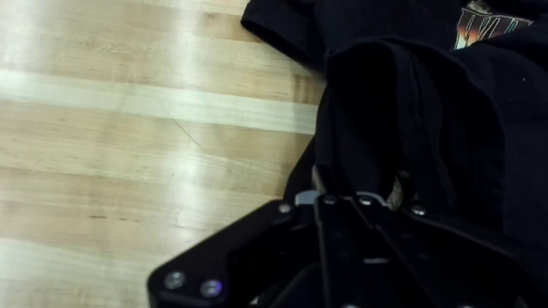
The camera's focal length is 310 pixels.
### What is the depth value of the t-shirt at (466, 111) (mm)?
It's 178 millimeters away.

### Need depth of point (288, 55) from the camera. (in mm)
Its depth is about 276 millimeters.

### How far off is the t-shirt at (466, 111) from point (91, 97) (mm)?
Somewhere around 278 millimeters.

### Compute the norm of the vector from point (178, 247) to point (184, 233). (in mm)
Close to 10 millimeters.

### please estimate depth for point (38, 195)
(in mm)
244 millimeters, roughly.

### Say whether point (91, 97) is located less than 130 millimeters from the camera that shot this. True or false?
False

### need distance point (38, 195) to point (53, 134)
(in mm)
Around 50 millimeters, point to point.

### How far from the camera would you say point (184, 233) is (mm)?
It's roughly 238 millimeters from the lens.

